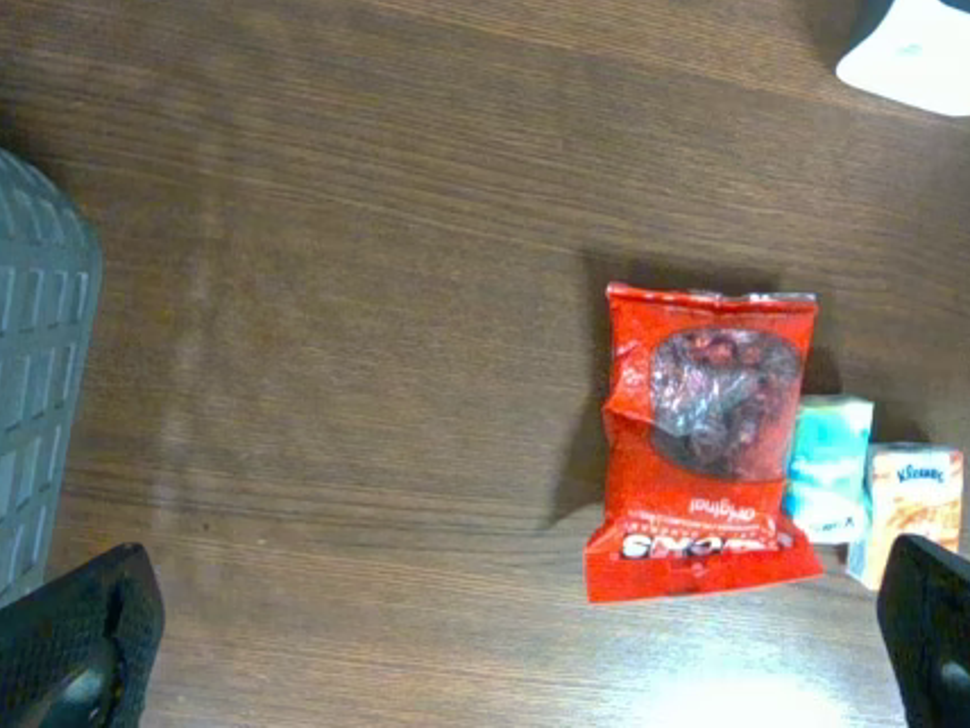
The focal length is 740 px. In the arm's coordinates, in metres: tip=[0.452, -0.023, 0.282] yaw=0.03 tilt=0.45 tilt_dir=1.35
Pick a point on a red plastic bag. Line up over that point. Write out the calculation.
Red plastic bag: pixel (696, 536)
Where the gripper would land: (457, 375)
Error right in the image ≈ 0.118 m
Error up in the image ≈ -0.076 m
Image right, in the arm's axes = (cos(yaw), sin(yaw)) = (cos(0.03), sin(0.03)) = (1.000, 0.030)
Image up, in the arm's axes = (-sin(yaw), cos(yaw)) = (-0.030, 1.000)
Move = error right * image right + error up * image up = 0.118 * (1.000, 0.030) + (-0.076) * (-0.030, 1.000) = (0.120, -0.072) m
Goal = tip + move = (0.452, -0.023) + (0.120, -0.072) = (0.572, -0.095) m
Distance to move = sqrt(0.120^2 + (-0.072)^2) = 0.140 m
Lined up before the move (within 0.02 m)? 0.140 >= 0.02, so no
